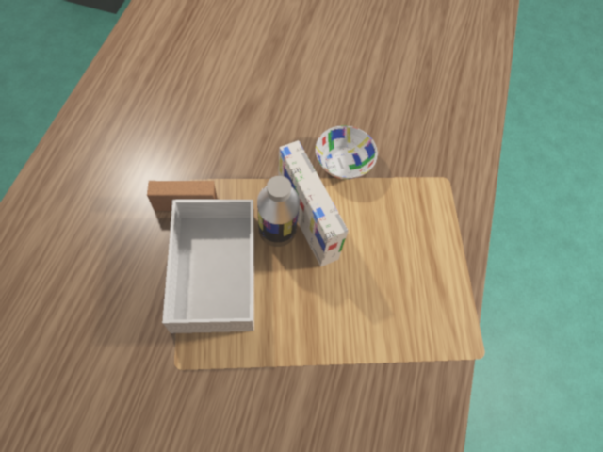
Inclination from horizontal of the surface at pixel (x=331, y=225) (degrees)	0 deg
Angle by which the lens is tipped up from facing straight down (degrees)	26 deg
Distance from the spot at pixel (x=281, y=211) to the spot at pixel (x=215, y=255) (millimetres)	131 millimeters
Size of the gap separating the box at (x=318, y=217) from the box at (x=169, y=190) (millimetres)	93 millimeters
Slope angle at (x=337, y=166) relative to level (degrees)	0 deg
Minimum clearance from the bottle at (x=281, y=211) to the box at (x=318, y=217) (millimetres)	4 millimeters
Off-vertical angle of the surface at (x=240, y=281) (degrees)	90 deg
